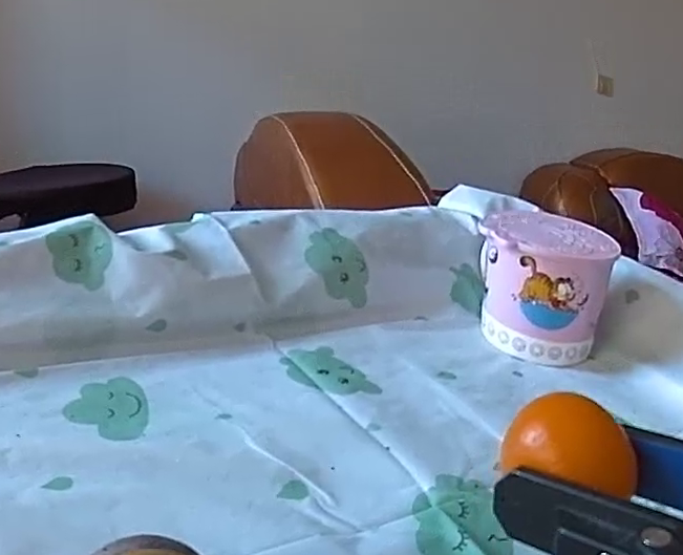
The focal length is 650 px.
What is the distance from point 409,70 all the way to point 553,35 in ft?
2.332

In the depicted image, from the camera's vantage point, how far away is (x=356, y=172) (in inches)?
54.93

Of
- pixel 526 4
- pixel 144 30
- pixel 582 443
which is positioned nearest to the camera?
pixel 582 443

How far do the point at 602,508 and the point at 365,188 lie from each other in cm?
126.2

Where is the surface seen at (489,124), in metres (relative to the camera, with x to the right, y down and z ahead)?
(0.651, -0.664, 2.657)

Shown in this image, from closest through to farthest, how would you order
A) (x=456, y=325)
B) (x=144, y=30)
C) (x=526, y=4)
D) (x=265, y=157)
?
(x=456, y=325) < (x=265, y=157) < (x=144, y=30) < (x=526, y=4)

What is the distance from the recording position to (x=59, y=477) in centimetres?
24.3

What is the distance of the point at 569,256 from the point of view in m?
0.396

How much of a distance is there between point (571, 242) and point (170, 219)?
7.333 feet

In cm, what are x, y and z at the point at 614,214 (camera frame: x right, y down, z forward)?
(107.5, -29.0, 235.3)

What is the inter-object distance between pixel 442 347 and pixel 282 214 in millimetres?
153

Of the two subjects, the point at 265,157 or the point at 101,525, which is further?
the point at 265,157

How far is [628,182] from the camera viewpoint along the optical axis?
2.509 m

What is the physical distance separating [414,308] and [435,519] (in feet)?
0.763

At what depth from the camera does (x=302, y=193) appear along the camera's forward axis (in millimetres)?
1398

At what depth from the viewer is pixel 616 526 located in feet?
0.397

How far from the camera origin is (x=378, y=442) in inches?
11.80

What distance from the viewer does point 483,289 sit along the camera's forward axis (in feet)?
1.657

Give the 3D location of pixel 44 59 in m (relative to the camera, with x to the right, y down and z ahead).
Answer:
(-1.059, -0.894, 2.193)

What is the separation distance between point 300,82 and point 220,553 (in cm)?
240.3

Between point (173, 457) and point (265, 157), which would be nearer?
point (173, 457)

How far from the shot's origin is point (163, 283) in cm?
38.9

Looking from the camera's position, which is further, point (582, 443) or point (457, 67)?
point (457, 67)
